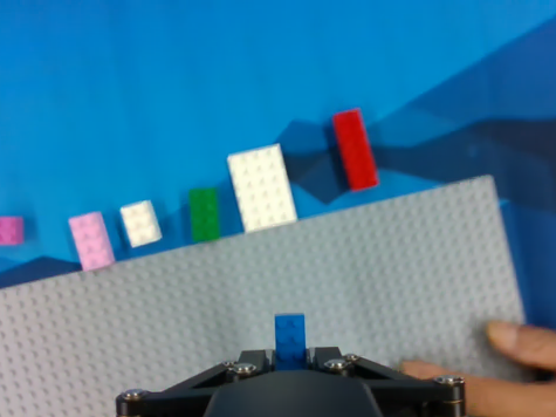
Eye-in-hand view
1. Estimate depth: the grey baseplate at x=391, y=268. Give it in cm. A rough figure will do. Just the number.
33
2. Can u tell how long the longer pink brick at x=87, y=224 is
Give it in cm. A rough figure will do. Just the number.
3
3. What would a ruler say the red block at x=359, y=165 is, lengthwise? Give it in cm. A rough figure will do. Just the number.
5
